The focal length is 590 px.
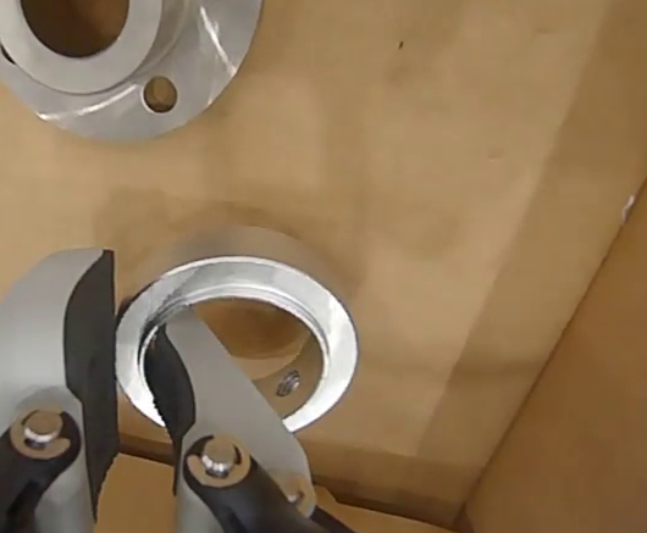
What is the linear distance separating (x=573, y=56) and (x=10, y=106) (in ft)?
0.34

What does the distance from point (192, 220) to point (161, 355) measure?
0.104 ft

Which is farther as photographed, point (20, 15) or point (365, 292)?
point (365, 292)

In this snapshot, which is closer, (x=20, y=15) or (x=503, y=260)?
(x=20, y=15)

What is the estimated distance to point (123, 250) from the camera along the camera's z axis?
13.1 cm

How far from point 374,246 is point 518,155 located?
1.16 inches

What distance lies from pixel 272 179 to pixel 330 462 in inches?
3.11

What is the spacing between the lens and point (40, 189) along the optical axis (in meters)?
0.12

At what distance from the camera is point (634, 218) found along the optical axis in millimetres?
125

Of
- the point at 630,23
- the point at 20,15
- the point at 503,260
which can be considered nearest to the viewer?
the point at 20,15

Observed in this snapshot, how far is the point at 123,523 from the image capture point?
0.14 meters

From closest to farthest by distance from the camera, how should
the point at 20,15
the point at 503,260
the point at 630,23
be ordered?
the point at 20,15 → the point at 630,23 → the point at 503,260

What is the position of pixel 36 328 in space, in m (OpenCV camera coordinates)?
(-0.045, 0.010, 0.086)

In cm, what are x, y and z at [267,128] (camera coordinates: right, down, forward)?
(-1.0, -2.7, 11.7)

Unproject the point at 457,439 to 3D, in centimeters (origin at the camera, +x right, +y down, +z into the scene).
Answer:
(3.1, 4.1, 15.2)

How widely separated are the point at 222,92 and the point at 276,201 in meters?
0.03

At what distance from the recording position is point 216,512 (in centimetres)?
8.2

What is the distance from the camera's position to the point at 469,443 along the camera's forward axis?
0.499 feet

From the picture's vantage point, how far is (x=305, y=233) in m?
0.13

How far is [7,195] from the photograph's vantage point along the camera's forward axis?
0.12 m

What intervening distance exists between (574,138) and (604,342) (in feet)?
0.13

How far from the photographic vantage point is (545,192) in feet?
0.40

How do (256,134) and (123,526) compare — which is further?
(123,526)
